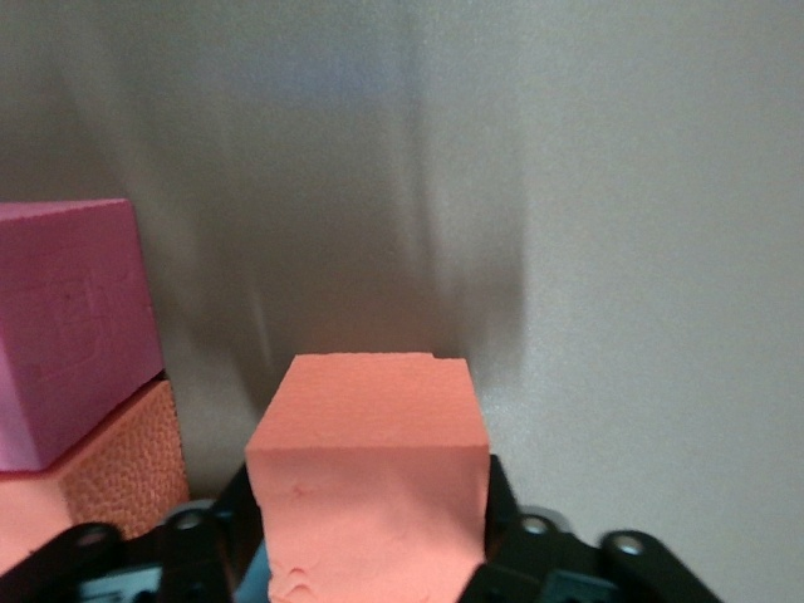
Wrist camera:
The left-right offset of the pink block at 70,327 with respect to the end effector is 7.7 centimeters to the left.
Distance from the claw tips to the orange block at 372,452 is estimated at 5.7 centimeters.
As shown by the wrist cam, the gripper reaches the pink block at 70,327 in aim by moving up.
